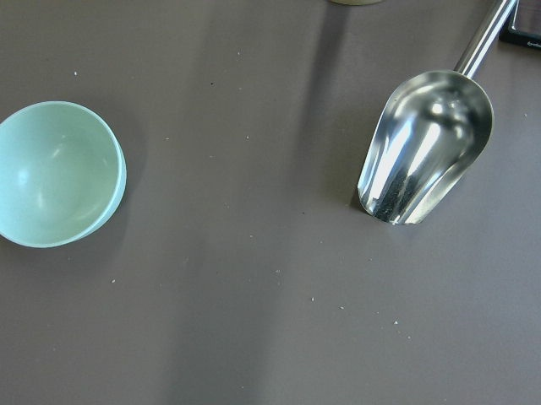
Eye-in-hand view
the metal scoop z-depth: 347 mm
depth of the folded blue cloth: Not in frame
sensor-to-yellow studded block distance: No yellow studded block in view
